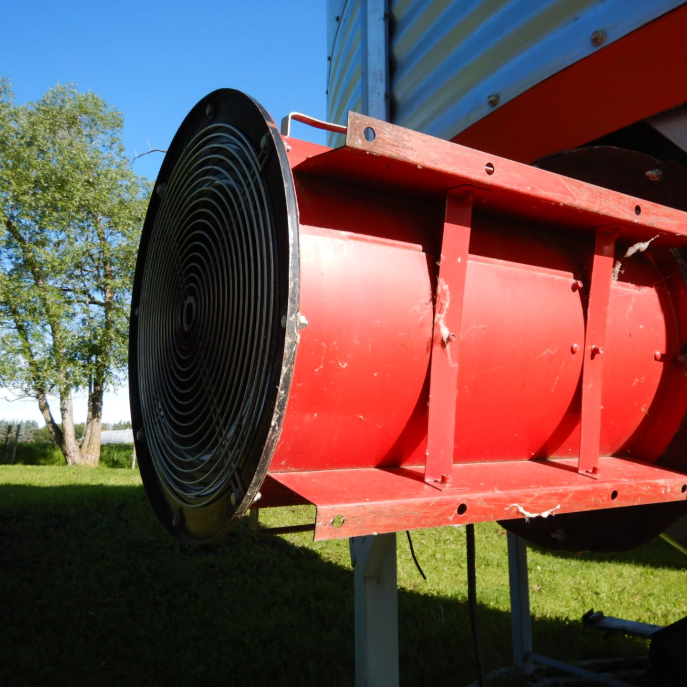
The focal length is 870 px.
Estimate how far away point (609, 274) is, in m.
1.064
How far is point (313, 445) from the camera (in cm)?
94.9
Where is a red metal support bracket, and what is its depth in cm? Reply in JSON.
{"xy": [446, 335], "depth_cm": 96.4}
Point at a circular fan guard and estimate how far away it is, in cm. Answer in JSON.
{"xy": [213, 317], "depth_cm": 99.5}
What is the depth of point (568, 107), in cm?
117.6
